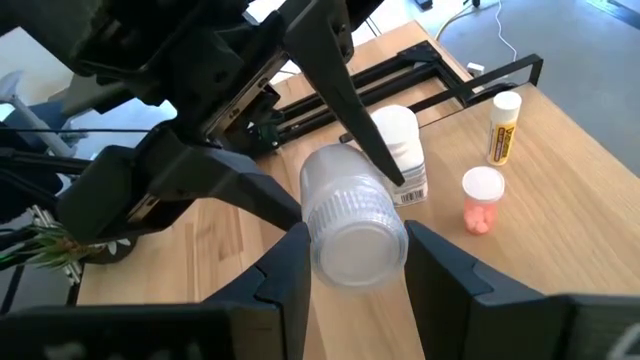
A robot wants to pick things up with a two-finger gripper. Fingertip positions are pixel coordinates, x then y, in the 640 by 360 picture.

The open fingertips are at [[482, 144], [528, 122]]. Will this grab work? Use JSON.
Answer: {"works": true}

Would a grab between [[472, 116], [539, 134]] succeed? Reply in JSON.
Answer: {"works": true}

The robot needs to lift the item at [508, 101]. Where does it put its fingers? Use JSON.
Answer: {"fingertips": [[473, 126], [530, 132]]}

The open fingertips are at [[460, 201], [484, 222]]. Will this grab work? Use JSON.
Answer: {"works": false, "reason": "too_narrow"}

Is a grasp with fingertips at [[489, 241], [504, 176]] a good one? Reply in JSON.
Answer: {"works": true}

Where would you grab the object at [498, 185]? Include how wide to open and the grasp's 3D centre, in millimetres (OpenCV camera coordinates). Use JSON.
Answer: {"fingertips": [[436, 191], [529, 217]], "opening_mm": 65, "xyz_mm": [113, 17, 238]}

